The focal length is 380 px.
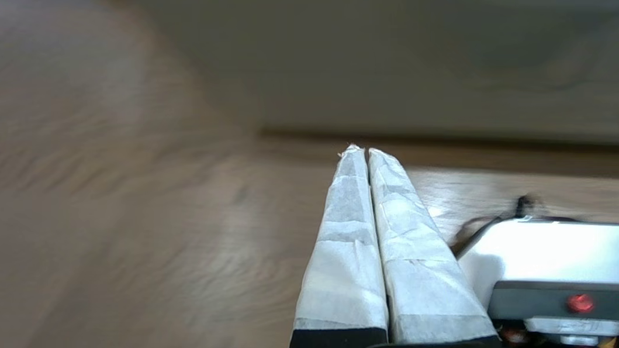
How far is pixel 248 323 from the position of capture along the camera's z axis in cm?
84.4

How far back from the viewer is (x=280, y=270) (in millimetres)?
865

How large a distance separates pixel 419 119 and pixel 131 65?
0.759 meters

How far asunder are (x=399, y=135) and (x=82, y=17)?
92.5cm

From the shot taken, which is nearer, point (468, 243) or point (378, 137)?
point (468, 243)

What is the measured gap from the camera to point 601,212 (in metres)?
0.815

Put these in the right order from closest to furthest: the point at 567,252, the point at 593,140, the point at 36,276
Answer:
the point at 567,252, the point at 593,140, the point at 36,276

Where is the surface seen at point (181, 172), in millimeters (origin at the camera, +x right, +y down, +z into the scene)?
(-309, -2, 947)

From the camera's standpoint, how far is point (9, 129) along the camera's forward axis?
1029 mm

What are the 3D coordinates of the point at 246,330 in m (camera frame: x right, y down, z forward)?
(-0.137, 0.347, 0.841)

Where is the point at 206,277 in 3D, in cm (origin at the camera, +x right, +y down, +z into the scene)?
(-23.3, 23.7, 87.7)

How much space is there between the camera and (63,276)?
3.010ft

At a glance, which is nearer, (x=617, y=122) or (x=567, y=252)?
(x=567, y=252)

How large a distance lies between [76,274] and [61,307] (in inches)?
3.15

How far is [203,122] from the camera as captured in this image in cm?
97.4

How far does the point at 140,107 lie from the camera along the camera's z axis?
100.1 centimetres

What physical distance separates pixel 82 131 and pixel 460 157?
94.4 cm

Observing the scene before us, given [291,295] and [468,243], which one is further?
[291,295]

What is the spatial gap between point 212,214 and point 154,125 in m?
0.281

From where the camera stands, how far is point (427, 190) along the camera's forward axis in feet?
2.850

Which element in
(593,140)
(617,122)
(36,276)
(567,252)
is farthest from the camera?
(36,276)

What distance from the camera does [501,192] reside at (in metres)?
0.851

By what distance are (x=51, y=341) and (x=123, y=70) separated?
67.6cm
